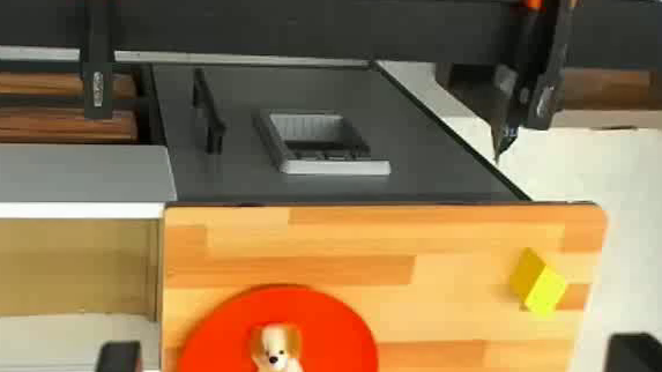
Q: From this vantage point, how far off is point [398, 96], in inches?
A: 42.3 in
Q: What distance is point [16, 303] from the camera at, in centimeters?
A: 80.0 cm
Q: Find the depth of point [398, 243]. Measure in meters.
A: 0.746 m
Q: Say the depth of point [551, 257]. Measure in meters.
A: 0.781 m
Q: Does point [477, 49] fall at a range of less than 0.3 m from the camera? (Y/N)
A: N
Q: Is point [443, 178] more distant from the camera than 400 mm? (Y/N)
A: Y
